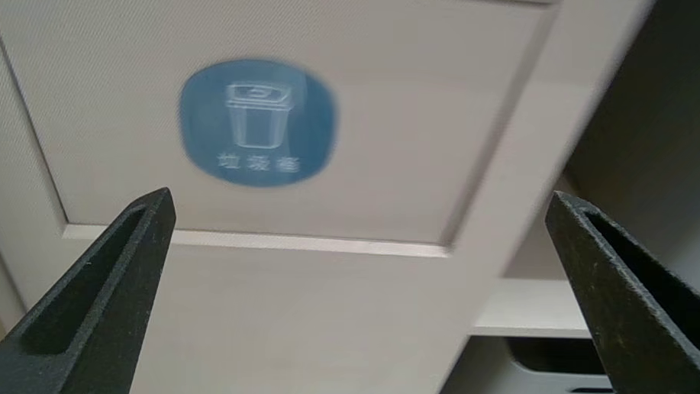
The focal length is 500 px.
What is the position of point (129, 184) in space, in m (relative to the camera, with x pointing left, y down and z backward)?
(0.151, -0.009, -0.333)

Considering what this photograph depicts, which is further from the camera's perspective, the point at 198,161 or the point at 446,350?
the point at 446,350

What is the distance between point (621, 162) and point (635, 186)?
40 mm

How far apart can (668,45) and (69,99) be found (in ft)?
1.85

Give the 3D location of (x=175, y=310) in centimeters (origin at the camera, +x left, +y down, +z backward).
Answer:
(14.6, 9.4, -40.5)

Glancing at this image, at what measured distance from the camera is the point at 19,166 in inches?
11.86

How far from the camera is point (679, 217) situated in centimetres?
52.1

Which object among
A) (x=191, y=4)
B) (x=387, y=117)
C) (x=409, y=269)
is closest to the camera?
(x=191, y=4)

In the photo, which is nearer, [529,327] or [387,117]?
[387,117]

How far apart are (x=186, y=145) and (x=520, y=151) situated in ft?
0.71

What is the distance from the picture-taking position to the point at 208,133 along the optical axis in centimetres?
31.1

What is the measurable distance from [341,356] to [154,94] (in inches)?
11.98

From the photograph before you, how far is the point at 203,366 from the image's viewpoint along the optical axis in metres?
0.47

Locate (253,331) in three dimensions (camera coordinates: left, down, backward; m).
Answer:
(0.087, 0.120, -0.436)

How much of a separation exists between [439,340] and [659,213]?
0.28 m

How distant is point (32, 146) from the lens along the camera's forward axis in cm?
29.6

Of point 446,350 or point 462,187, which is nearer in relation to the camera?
point 462,187

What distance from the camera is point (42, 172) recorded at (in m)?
0.31

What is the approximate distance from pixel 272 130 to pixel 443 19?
0.391 ft

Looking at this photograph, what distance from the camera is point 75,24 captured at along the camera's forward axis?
25.0cm

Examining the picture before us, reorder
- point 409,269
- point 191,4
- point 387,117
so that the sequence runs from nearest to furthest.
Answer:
point 191,4, point 387,117, point 409,269

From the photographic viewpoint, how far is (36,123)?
288mm

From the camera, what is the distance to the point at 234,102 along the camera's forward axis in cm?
29.7
